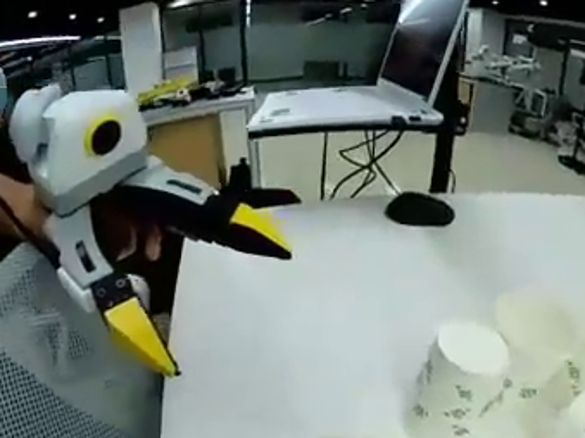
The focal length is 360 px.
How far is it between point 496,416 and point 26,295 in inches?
15.19

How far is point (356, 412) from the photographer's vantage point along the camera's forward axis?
247 mm

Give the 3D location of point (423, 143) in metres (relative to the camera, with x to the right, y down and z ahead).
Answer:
(1.396, -0.877, 3.765)

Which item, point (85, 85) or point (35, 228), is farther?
point (85, 85)

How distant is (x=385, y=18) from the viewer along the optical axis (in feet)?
16.743

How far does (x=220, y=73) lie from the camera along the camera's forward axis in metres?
5.946

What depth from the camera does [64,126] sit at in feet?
0.581

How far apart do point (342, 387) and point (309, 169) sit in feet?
8.762

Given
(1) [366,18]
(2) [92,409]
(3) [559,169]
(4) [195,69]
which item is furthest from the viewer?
(4) [195,69]

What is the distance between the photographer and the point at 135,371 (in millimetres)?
282

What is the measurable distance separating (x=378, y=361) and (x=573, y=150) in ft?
15.943

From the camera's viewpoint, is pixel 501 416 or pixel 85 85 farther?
pixel 85 85

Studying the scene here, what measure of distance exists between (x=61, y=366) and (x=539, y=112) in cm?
536.9

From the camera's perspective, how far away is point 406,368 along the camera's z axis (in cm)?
28.4

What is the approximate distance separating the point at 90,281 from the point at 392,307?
286 millimetres

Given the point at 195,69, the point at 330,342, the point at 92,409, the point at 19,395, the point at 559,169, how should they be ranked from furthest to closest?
1. the point at 195,69
2. the point at 559,169
3. the point at 330,342
4. the point at 92,409
5. the point at 19,395

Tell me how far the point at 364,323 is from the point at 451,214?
0.265 meters

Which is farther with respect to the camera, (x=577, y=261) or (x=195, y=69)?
(x=195, y=69)

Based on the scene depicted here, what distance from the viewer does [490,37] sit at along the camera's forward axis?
14.215ft

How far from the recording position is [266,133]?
49.4cm

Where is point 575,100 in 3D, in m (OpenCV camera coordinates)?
(3.570, -1.855, 3.562)

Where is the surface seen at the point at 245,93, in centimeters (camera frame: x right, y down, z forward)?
(-26.7, -72.6, 198.7)

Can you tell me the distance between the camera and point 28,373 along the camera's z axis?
0.194 m
